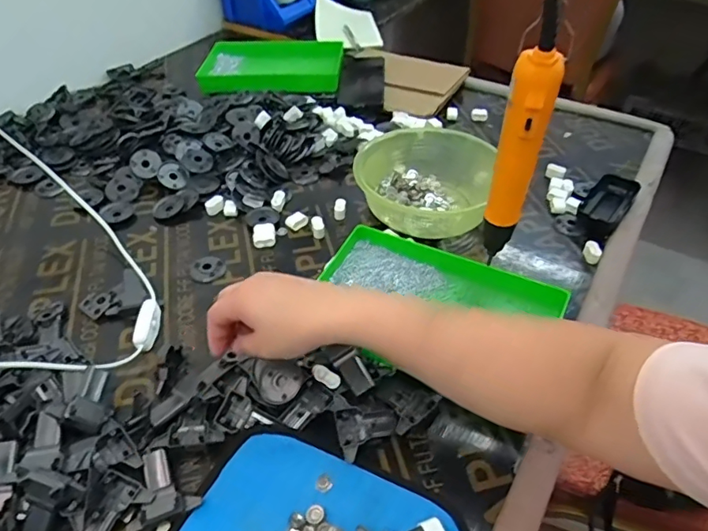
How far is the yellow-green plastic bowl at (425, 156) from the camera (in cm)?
67.8
